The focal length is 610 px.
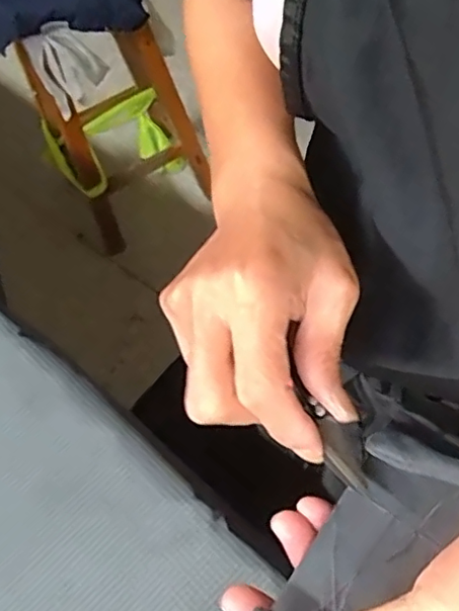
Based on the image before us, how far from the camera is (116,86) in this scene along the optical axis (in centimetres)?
159.4

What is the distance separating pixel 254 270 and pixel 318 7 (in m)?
0.095

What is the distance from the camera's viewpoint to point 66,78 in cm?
102.8

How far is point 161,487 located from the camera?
0.346m

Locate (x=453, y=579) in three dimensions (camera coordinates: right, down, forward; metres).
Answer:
(0.067, 0.081, 0.179)

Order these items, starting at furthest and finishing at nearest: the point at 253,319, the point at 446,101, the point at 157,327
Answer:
the point at 157,327
the point at 253,319
the point at 446,101

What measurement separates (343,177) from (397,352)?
90mm

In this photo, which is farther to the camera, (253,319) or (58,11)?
(58,11)

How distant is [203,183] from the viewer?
1.417 m

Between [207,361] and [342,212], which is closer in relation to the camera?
[207,361]

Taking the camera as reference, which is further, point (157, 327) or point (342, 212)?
point (157, 327)

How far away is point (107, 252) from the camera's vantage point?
1.520 m

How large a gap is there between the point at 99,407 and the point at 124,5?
2.562ft

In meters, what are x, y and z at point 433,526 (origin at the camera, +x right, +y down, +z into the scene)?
(0.076, 0.083, 0.226)

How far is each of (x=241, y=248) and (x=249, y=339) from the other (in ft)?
0.125

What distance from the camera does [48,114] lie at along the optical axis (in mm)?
1270

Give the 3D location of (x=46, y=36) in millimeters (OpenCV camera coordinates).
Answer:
(-286, -422, 963)

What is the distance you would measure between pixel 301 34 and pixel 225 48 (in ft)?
0.389

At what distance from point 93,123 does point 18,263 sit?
0.368 meters

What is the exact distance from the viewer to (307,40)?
22.2 centimetres

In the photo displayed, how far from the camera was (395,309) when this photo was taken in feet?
0.900

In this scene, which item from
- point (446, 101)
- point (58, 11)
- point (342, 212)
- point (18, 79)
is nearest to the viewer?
point (446, 101)

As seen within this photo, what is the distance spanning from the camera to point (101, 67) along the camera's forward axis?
1.032 metres
